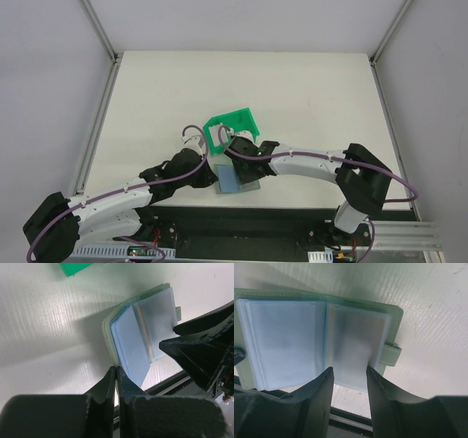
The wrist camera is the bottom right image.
| camera range to the small closing strap near (392,356) | 15.7cm |
| the small closing strap near (392,356) sideways correction | right 4.7cm |
